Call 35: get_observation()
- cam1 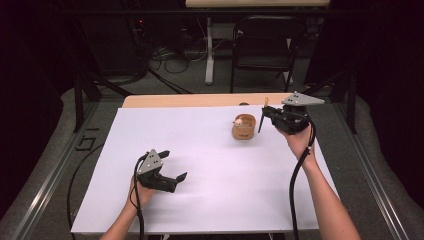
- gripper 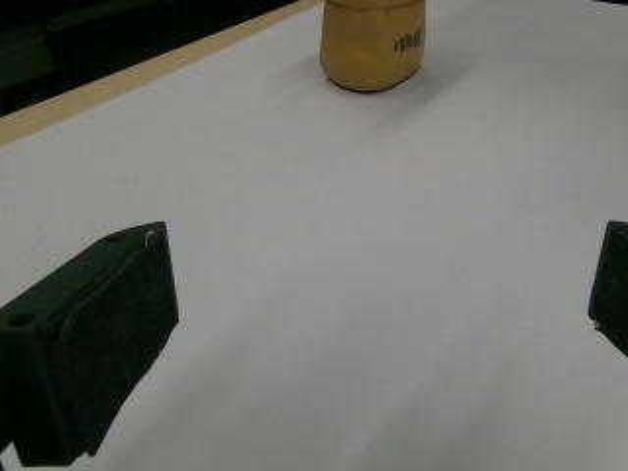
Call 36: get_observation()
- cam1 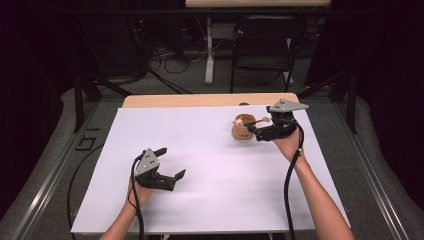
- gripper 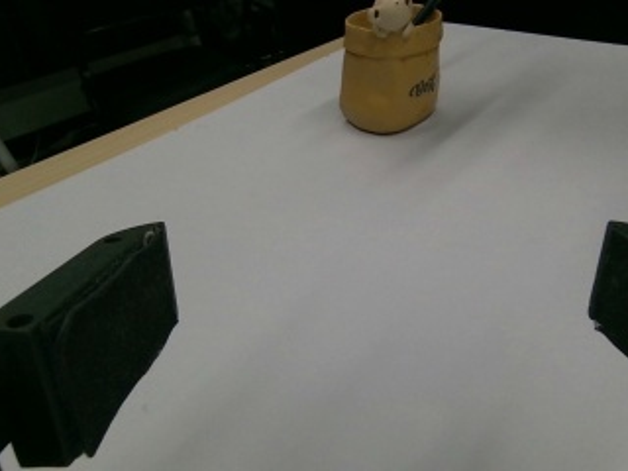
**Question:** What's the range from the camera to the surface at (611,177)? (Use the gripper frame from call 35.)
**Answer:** approximately 22.7 cm

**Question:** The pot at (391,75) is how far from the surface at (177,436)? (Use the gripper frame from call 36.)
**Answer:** approximately 26.2 cm

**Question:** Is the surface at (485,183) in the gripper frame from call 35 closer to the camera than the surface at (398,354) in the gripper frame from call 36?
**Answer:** no

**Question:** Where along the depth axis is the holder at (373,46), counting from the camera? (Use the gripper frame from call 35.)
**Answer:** approximately 29.5 cm

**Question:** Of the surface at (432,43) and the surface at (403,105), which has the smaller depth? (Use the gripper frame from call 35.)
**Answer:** the surface at (403,105)

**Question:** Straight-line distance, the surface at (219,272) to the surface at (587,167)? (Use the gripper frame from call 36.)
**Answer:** approximately 24.9 cm

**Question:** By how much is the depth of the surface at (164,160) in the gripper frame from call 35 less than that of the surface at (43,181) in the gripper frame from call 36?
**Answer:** 10.6 cm

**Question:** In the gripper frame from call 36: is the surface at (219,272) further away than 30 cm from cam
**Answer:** no

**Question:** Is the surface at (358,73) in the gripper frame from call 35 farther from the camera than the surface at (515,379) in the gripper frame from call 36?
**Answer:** yes

